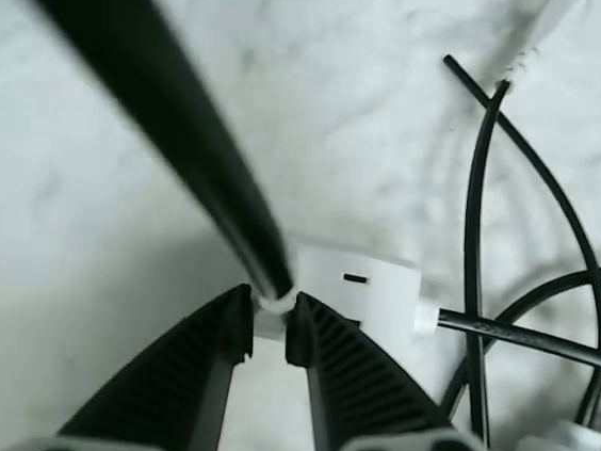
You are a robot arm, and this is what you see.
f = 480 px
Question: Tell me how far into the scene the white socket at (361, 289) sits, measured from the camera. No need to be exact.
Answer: Its depth is about 14 centimeters.

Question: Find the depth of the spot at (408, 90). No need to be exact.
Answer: Depth: 15 centimeters.

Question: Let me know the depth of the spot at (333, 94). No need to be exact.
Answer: It's about 15 centimeters away.

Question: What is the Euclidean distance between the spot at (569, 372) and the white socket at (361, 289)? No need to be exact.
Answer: roughly 7 centimeters

